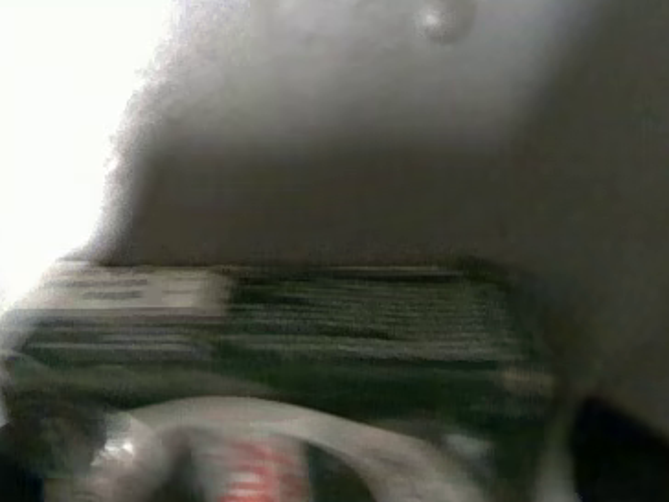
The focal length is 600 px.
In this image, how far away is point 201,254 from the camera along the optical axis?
0.267ft

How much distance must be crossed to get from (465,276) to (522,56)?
29 mm

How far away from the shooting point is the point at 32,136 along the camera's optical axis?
0.075m

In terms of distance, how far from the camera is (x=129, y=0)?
67 millimetres

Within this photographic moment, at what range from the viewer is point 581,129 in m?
0.073

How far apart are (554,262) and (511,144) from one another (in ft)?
0.059

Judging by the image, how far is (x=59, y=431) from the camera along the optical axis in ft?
0.234

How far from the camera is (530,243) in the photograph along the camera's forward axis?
3.14 inches

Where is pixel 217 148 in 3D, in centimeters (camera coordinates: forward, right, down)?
(7.4, -1.5, -1.3)

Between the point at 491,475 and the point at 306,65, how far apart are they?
0.053 metres

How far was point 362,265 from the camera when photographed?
0.269 ft

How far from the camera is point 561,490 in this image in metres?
0.101

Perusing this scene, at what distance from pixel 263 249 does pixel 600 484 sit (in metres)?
0.058

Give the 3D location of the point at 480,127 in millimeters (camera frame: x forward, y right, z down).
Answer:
(72, 18, -15)

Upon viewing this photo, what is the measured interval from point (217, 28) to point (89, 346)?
0.131 ft

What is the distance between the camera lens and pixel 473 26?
6.7cm

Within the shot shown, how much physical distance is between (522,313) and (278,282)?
3.5 centimetres

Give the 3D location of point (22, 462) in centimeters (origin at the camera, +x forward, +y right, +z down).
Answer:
(7.6, -4.0, 2.7)
